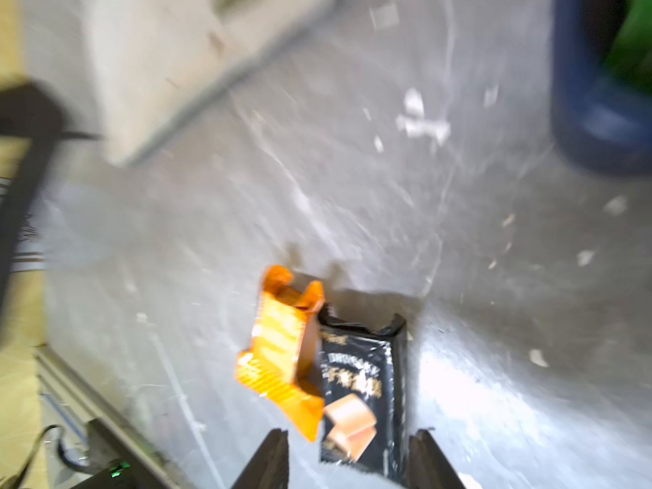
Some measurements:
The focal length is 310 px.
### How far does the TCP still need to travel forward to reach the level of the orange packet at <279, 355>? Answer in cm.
6.8

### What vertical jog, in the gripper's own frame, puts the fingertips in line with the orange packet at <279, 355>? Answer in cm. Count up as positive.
-2.6

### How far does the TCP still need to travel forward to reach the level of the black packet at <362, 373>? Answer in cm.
4.6

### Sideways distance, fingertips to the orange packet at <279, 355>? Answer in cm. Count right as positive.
-3.3

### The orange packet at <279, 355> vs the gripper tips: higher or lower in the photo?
higher

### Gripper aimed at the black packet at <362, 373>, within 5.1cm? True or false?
true

